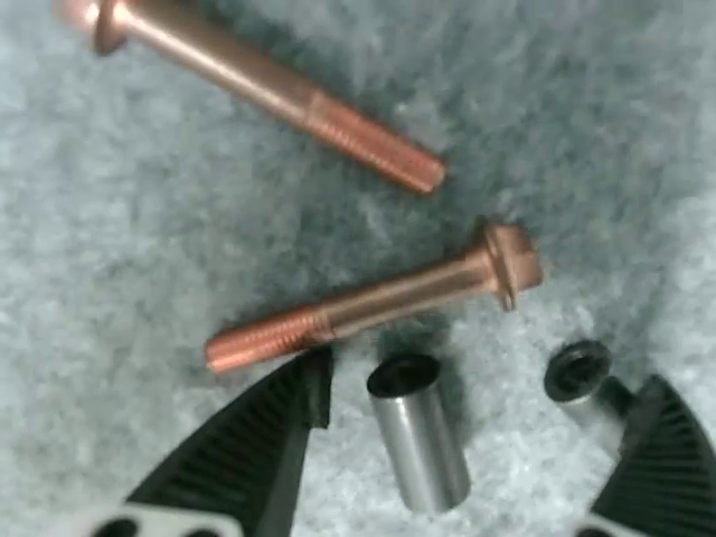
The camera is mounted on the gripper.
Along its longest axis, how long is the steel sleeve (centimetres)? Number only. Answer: 3.8
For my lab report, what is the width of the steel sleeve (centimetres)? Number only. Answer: 1.5
